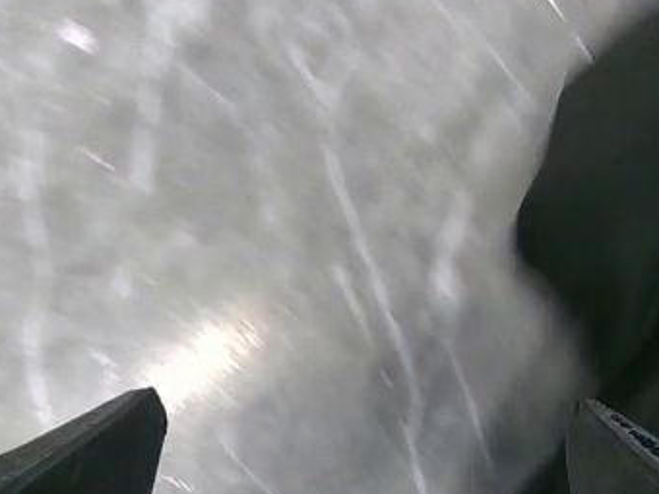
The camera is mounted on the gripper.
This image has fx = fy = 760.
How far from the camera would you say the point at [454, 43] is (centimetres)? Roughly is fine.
34 cm

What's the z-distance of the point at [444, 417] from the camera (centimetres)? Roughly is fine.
31 cm

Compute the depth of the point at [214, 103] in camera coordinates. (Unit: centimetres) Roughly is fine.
33 cm

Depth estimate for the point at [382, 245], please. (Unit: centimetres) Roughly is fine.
32 cm

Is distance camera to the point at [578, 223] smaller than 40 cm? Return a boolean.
True

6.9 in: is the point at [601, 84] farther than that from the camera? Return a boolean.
True

